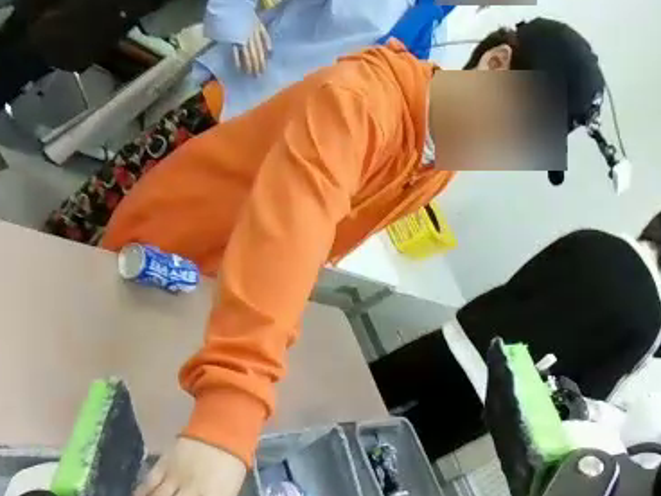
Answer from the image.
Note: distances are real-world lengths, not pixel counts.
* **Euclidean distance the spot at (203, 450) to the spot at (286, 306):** 18.4 centimeters.
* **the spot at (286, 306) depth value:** 69.5 centimeters.
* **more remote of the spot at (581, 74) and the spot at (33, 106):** The spot at (33, 106).
